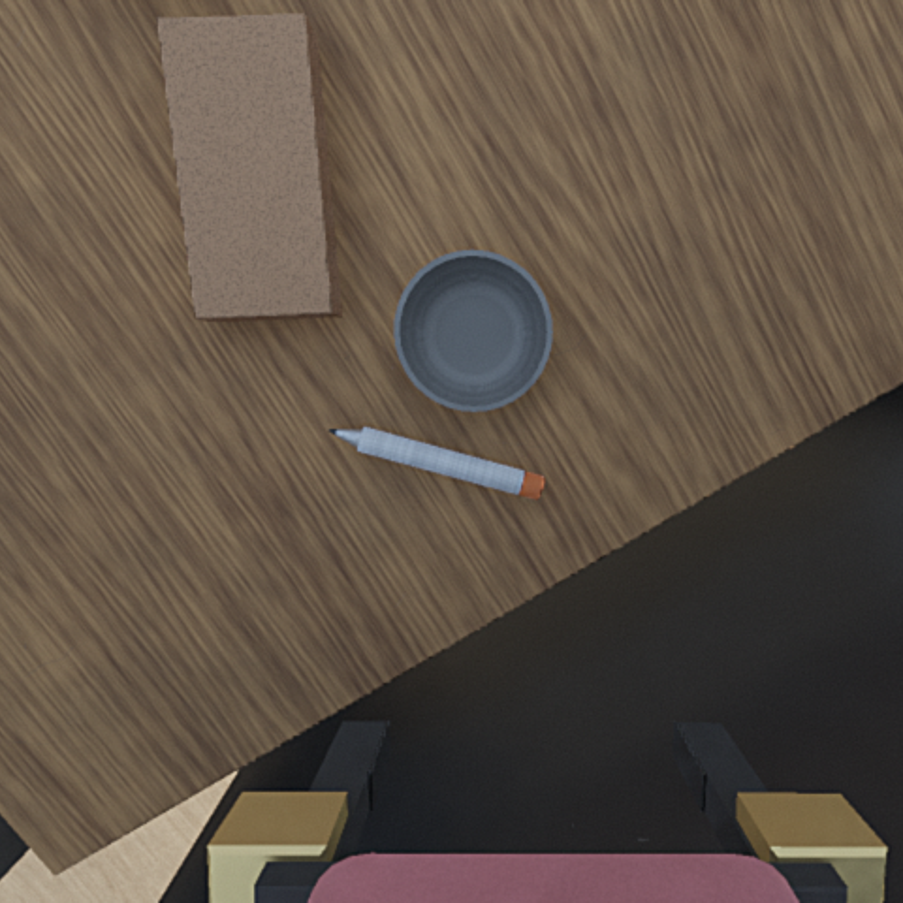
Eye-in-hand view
(1) Which side of the fingers is the box at column 253, row 166 on, and how far over?
A: left 0.132 m B: right 0.132 m
Solution: A
(2) How far are the tips of the gripper jaws from the bowl at column 473, row 330?
A: 0.217 m B: 0.435 m
Solution: A
(3) Compute the depth of the marker at column 443, row 461 in camera coordinates.
A: 0.492 m B: 0.310 m
Solution: B
(4) In which direction and by how much should the end effector translate sideways to align with pixel column 461, row 258?
A: left 0.028 m B: right 0.028 m
Solution: A
(5) sideways move needed to align with the marker at column 443, row 461?
A: left 0.040 m B: right 0.040 m
Solution: A
